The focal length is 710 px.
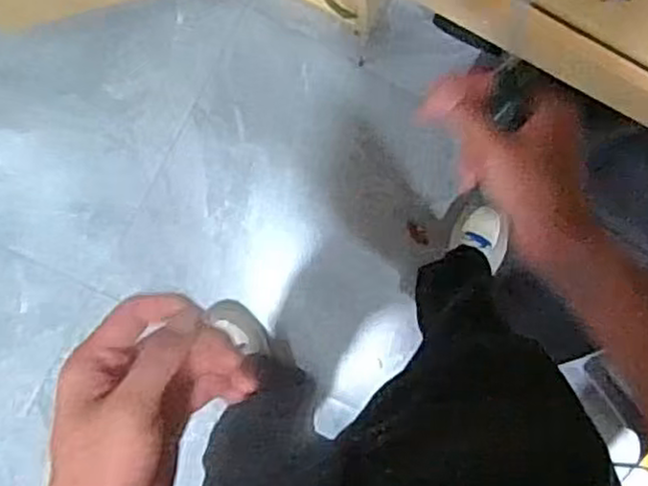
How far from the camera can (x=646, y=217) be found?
126.8 cm

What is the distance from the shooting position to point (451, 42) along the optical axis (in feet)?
4.12

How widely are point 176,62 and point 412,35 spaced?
42.4 centimetres

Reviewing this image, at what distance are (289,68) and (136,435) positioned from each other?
102.3 centimetres

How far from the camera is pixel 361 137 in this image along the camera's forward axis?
134.1 cm

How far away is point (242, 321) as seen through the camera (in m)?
1.37

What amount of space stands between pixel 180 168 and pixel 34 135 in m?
0.25

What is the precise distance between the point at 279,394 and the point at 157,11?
2.374ft

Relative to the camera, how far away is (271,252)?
4.480 ft

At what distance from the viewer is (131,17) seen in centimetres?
134.0

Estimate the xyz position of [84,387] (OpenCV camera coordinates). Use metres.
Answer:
(-0.114, 0.071, 0.398)

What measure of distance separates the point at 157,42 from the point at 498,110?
106.2 cm

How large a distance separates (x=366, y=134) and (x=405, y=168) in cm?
9.7

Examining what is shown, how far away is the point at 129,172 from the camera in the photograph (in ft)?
4.51

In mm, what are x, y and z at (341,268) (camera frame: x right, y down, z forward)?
(41, 47, 1361)

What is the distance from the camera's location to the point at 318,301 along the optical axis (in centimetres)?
136.6

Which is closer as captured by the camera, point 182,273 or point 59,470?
point 59,470

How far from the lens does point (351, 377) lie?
1363 millimetres

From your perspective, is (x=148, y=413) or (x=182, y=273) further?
(x=182, y=273)

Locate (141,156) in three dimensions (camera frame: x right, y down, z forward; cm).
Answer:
(-31.1, -15.8, 137.1)
